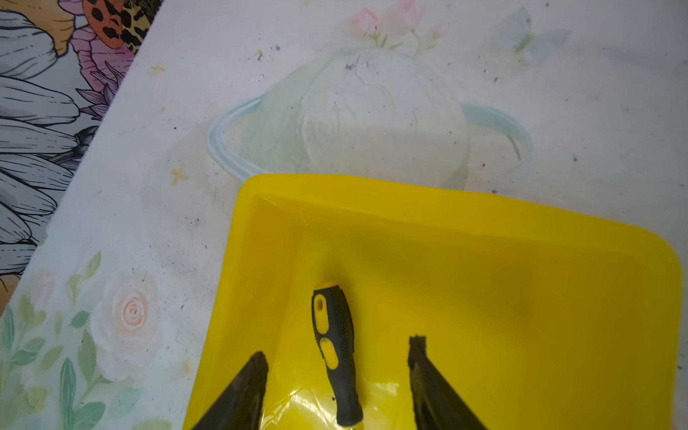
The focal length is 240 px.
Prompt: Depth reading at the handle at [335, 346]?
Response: The camera is 15.1 cm from the handle at [335, 346].

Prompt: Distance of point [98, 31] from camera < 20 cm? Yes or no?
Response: No

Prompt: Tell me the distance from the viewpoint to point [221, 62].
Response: 25.5 cm.

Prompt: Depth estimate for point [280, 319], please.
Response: It's 18.4 cm away.

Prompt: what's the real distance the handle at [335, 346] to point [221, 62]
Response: I get 28.2 cm.

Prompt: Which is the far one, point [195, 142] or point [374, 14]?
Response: Point [195, 142] is more distant.

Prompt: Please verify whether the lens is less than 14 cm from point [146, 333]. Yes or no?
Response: No

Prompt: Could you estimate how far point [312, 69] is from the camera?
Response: It's about 22.3 cm away.

